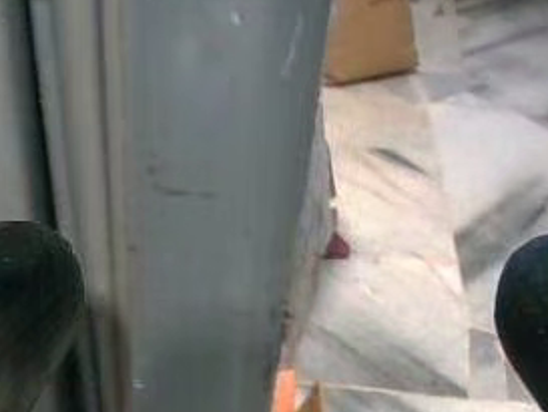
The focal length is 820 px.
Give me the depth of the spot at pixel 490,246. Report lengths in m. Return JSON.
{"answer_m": 1.302}

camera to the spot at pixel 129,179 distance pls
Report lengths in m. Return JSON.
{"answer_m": 0.112}

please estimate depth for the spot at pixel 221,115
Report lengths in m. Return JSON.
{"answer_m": 0.109}

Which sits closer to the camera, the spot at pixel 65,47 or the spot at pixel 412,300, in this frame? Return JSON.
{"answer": "spot at pixel 65,47"}

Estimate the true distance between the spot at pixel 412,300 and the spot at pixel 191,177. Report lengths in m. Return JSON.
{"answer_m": 1.096}

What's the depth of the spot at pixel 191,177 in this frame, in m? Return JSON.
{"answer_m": 0.116}

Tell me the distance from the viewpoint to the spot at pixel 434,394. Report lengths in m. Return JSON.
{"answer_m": 1.055}

